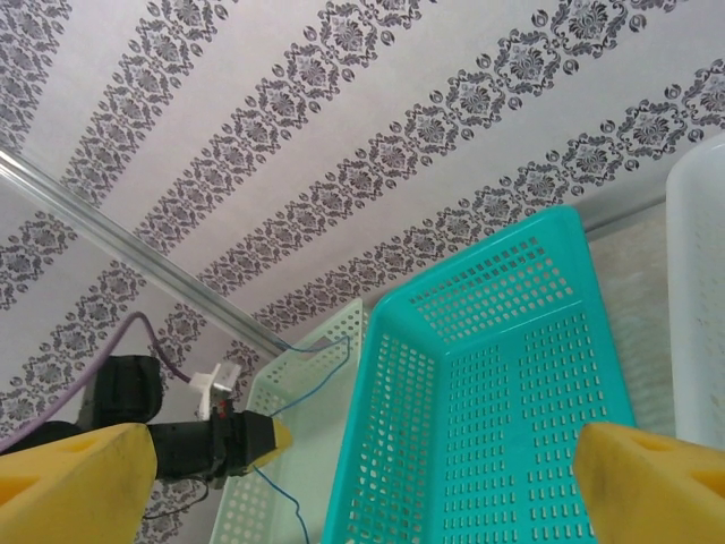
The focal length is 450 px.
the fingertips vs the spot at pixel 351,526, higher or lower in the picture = higher
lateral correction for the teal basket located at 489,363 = right
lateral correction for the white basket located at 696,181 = right
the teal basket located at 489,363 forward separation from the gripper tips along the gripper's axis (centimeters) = 34.1
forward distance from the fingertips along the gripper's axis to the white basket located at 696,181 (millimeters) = 262
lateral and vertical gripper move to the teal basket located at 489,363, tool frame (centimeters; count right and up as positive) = 14.4, -23.4
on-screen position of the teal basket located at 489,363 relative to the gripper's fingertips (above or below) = above
